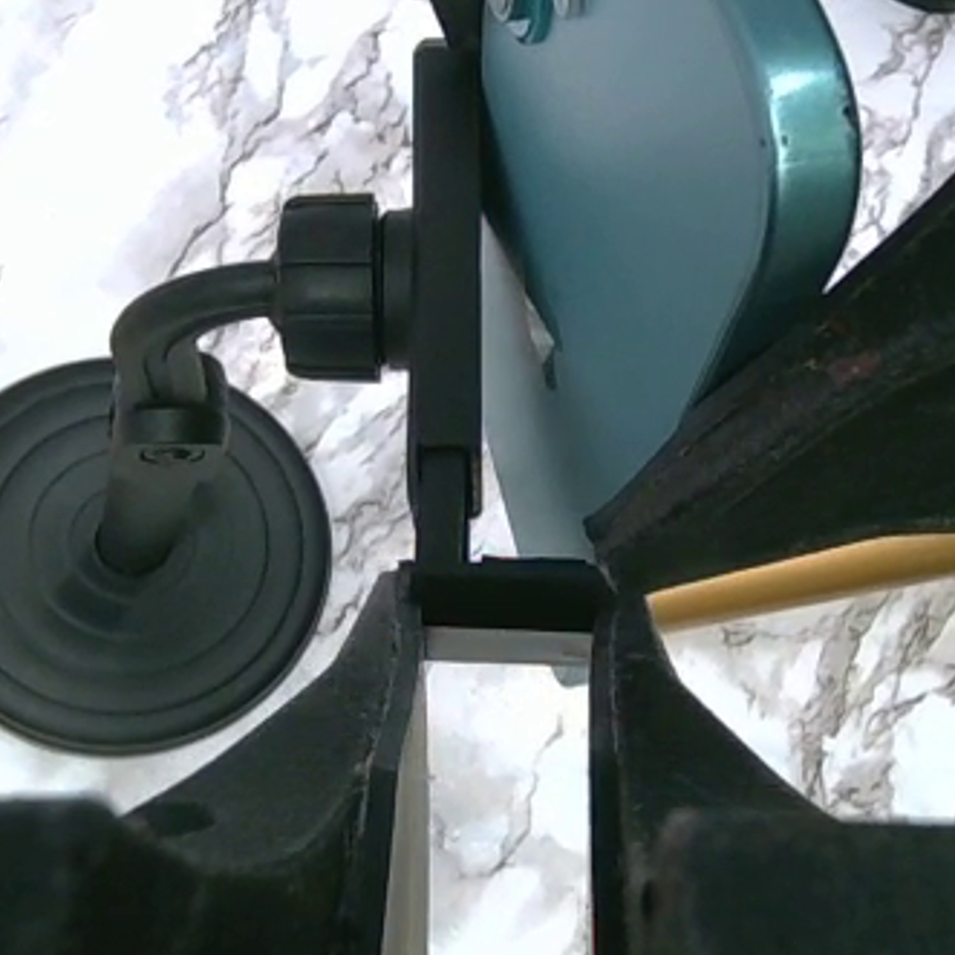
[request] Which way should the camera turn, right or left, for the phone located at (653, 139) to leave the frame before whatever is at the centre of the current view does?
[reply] left
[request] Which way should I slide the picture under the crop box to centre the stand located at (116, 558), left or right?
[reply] right
